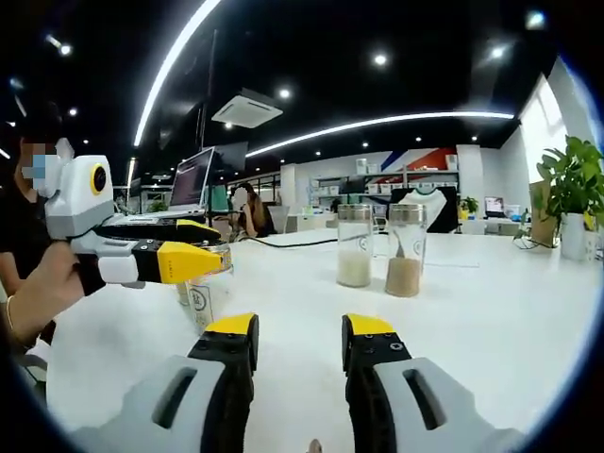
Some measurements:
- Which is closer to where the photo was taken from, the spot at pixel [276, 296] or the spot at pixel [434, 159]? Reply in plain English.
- The closer one is the spot at pixel [276, 296].
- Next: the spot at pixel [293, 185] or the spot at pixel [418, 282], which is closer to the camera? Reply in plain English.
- That would be the spot at pixel [418, 282].
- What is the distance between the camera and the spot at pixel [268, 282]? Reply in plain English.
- The depth is 31.9 cm.
